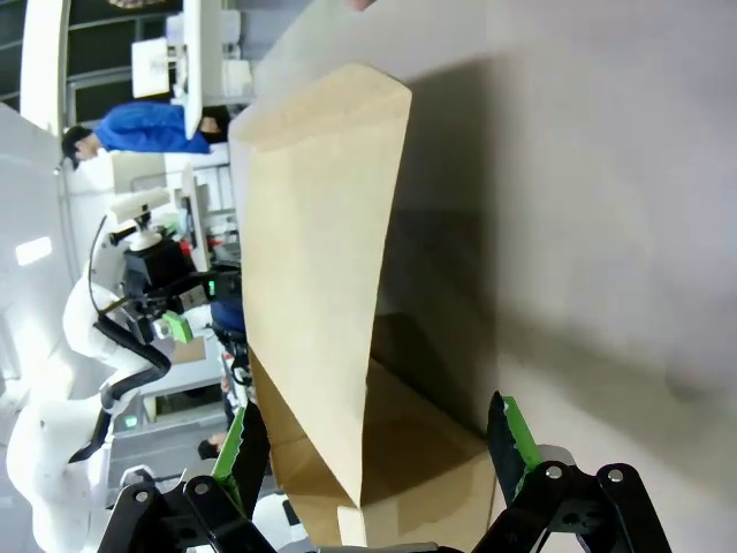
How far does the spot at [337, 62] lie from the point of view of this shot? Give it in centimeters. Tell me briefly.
The distance from the camera to the spot at [337, 62] is 29.7 cm.

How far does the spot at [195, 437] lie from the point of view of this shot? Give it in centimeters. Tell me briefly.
The distance from the camera to the spot at [195, 437] is 468.6 cm.

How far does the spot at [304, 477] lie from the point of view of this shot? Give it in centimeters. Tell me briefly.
The distance from the camera to the spot at [304, 477] is 43.5 cm.

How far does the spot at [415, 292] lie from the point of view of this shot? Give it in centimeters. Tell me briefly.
The distance from the camera to the spot at [415, 292] is 26.7 cm.

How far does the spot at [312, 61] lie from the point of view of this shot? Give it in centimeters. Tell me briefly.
The distance from the camera to the spot at [312, 61] is 33.9 cm.

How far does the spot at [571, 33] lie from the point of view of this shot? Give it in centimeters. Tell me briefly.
The distance from the camera to the spot at [571, 33] is 12.4 cm.

